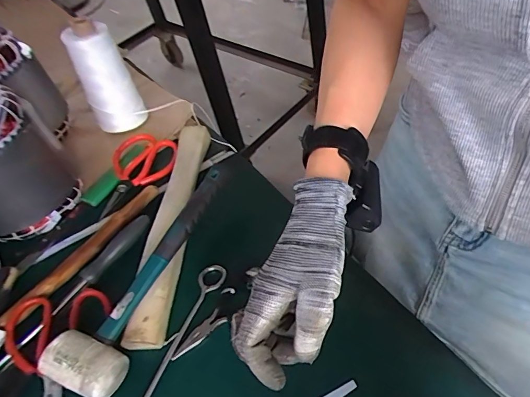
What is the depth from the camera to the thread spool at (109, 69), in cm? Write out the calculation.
Opposite edges: (76, 18), (129, 131)
Real span across the line of sight ≈ 20.2 cm
Apparent span = √((129 − 76)² + (131 − 18)²) = 125 px
Focal length ≈ 400 px
Depth = focal length × real span / apparent span = 400 × 20.2 / 125 = 64.6 cm
